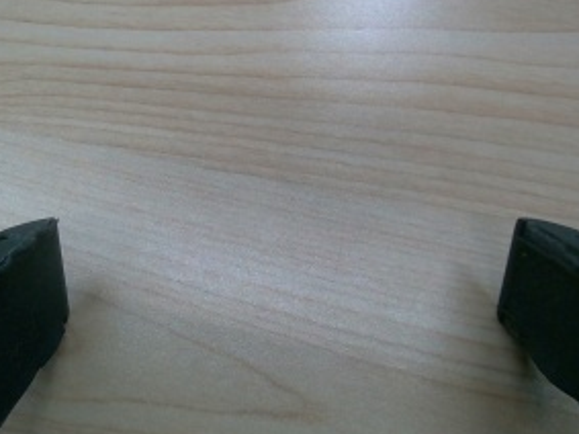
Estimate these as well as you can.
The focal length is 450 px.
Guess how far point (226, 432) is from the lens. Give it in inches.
That's 3.5 inches.

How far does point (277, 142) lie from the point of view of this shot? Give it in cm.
The depth is 11.9 centimeters.

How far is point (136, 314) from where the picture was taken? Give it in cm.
About 9.8 centimeters from the camera.

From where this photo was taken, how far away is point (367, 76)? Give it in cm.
It's roughly 13.1 centimeters from the lens.

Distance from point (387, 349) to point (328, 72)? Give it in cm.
I get 7.8 centimeters.

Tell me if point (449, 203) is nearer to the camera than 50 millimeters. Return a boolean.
false

